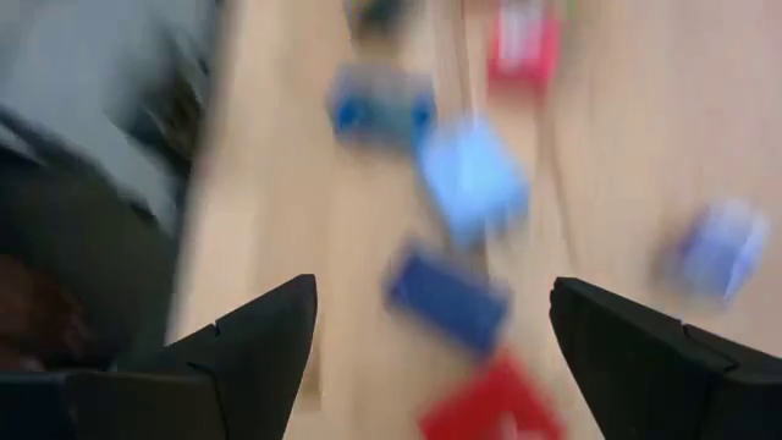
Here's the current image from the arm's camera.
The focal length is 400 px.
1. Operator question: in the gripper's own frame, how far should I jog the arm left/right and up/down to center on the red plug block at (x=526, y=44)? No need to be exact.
The alignment correction needed for the red plug block at (x=526, y=44) in gripper coordinates is 0.07 m right and 0.07 m up.
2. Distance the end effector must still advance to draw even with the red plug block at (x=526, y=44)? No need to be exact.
For the fingertips to be even with the red plug block at (x=526, y=44), the arm must advance 0.15 m.
